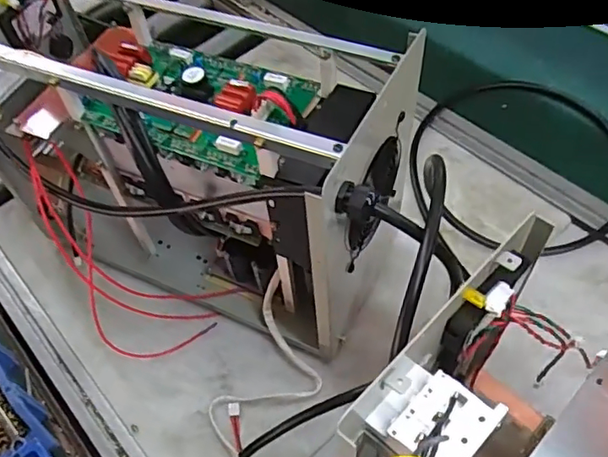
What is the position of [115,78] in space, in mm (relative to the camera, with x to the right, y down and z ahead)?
(-172, -135, 514)

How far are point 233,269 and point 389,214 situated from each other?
28.0 centimetres

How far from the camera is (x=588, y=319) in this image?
0.669 metres

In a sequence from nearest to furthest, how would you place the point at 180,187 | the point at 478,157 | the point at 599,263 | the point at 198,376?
the point at 180,187 → the point at 198,376 → the point at 599,263 → the point at 478,157

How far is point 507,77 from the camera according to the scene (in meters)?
0.926

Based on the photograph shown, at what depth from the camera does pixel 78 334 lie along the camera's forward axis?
684mm

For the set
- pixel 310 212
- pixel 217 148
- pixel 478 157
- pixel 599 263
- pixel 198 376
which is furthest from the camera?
pixel 478 157

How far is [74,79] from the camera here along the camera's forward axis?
19.64 inches

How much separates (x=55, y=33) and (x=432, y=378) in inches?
23.67

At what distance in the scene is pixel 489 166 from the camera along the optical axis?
0.810 m

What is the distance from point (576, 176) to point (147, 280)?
2.001ft

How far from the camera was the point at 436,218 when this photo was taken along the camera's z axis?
444mm

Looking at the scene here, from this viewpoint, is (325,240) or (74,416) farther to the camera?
(74,416)

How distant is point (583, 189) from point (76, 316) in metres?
0.695

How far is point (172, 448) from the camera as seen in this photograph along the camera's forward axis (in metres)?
0.600

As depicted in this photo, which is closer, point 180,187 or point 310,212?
point 310,212

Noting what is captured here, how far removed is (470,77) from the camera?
36.42 inches

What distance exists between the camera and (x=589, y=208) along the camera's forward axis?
2.503 ft

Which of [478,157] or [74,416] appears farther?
[478,157]

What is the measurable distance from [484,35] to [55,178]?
0.784 m

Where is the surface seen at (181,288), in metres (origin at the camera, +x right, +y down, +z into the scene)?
(-0.172, 0.084, 0.763)

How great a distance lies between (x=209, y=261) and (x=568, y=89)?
61.4cm

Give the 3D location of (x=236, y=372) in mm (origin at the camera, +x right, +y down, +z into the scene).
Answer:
(-82, 173, 649)
